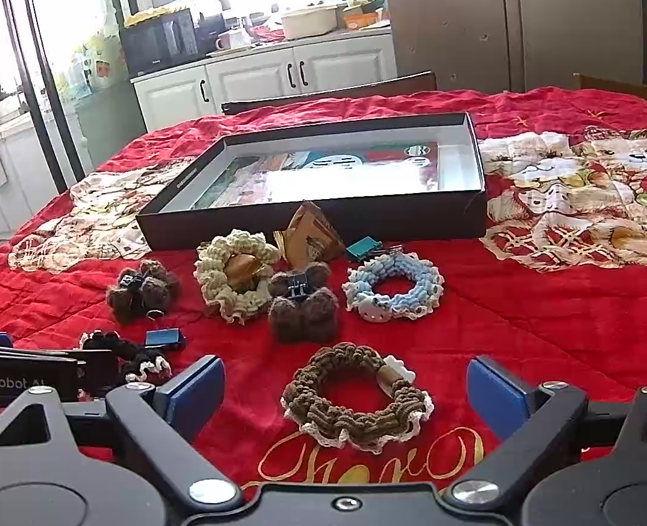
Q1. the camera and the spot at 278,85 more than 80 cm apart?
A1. yes

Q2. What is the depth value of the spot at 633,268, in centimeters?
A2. 27.3 cm

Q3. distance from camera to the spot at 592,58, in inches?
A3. 48.5 in

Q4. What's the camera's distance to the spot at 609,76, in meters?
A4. 1.246 m

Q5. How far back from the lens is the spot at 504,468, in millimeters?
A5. 60 mm

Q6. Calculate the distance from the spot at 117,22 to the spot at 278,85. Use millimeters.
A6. 1113 mm

